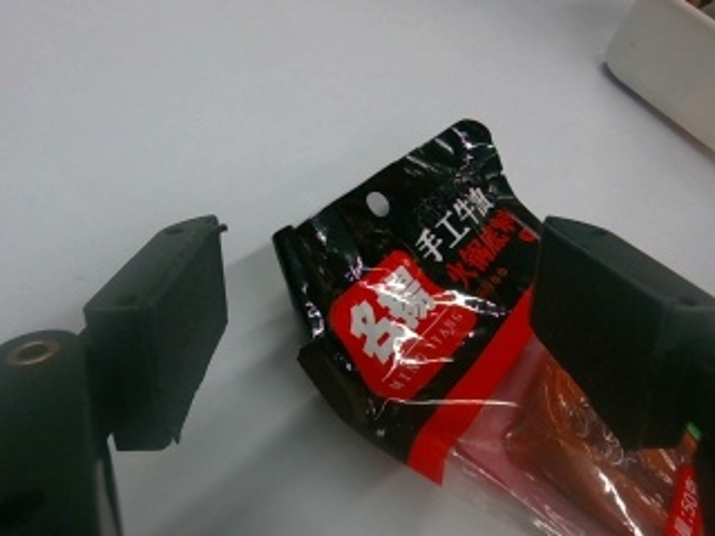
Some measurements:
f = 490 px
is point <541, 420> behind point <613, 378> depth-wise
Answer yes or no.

yes

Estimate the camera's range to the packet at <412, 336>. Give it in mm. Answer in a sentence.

Measured from the camera, the packet at <412, 336> is 129 mm away.

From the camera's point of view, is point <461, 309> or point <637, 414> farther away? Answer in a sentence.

Of the pair point <637, 414> and point <461, 309>, the one farther out is point <461, 309>.

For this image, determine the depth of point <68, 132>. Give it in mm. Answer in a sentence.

By my estimate, point <68, 132> is 145 mm from the camera.

